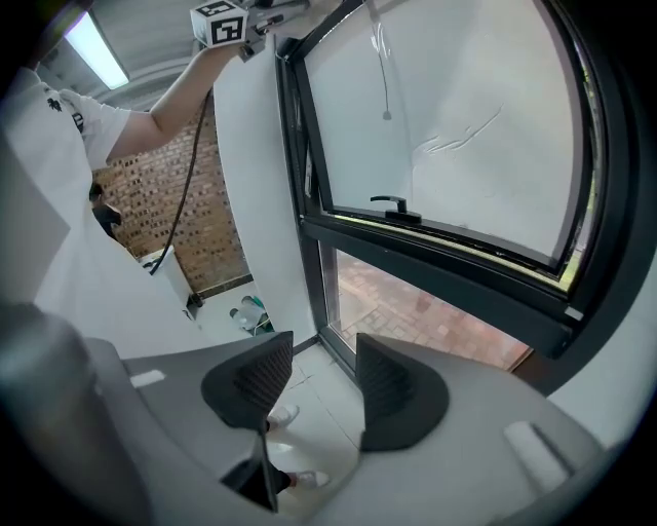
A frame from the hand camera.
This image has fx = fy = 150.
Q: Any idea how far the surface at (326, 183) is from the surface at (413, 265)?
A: Roughly 49.2 cm.
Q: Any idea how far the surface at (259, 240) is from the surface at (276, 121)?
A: Roughly 49.3 cm.
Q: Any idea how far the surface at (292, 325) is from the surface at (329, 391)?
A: Roughly 45.4 cm.
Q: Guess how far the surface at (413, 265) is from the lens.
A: Roughly 28.5 cm.
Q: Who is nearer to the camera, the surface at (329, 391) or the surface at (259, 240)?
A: The surface at (259, 240).
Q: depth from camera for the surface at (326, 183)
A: Roughly 60.6 cm.
